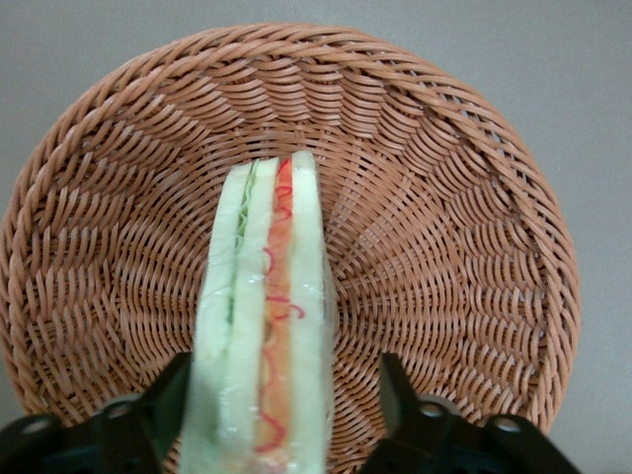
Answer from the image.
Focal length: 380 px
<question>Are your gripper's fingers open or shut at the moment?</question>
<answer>The gripper's fingers are open, with a wide gap between them.</answer>
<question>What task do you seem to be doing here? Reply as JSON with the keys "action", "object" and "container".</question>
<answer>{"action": "placing in or picking up from", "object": "wrapped sandwich", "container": "wicker basket"}</answer>
<question>Is the basket at pixel <444, 197> left or right of the robot hand?</question>
<answer>Going by the photo, right.</answer>
<question>After a 80 mm push forward along its pointing axis, is the end effector still shy of the basket at pixel <444, 197>?</question>
<answer>no</answer>
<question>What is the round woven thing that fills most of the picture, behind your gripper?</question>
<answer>a brown wicker basket</answer>
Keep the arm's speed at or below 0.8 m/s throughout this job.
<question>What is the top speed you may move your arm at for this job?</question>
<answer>The arm may move at up to 0.8 m/s.</answer>
